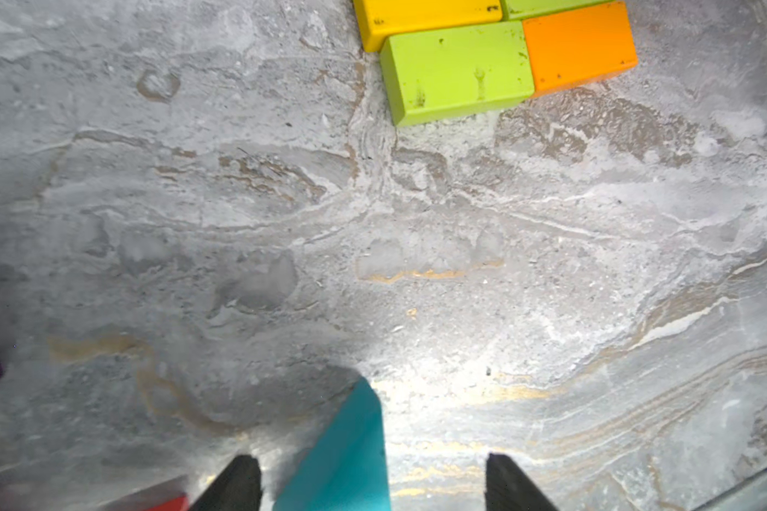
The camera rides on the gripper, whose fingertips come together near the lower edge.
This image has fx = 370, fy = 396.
(1) Tell me the horizontal and vertical moves to align the end effector with the orange brick near (580, 42). In cm, please.
Solution: right 9.1 centimeters; up 9.8 centimeters
(2) Q: in the end effector's frame, how should the end effector translate to align with the green brick near (456, 71)? In cm, please.
Solution: right 3.3 centimeters; up 8.7 centimeters
(3) How far past the fingertips, in the pointing direction, is the green brick near (456, 71)? In cm, please.
Solution: approximately 10.3 centimeters
(4) Approach-axis distance from fingertips to the orange brick near (580, 42), please. In cm, please.
Solution: approximately 12.4 centimeters
